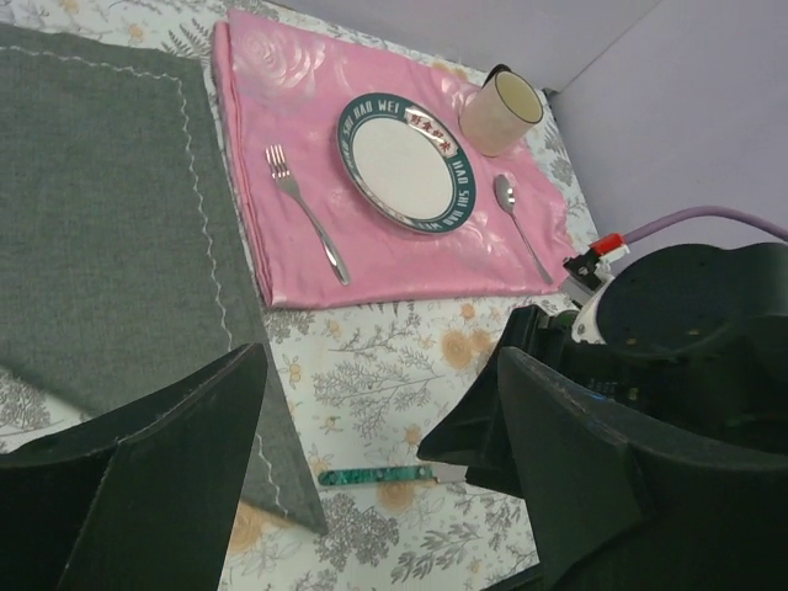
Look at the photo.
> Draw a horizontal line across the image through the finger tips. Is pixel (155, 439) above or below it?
Pixel (155, 439) appears below the finger tips in the image.
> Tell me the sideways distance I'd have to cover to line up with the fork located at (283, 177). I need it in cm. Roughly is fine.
From here, 11 cm to the left.
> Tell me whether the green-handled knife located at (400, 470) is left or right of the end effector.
Right, no doubt.
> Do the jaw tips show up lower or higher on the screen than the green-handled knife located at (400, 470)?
The jaw tips are higher in the photo.
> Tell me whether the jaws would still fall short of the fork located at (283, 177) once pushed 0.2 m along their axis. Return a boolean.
True
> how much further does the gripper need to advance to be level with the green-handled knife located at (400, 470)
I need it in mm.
84 mm forward.
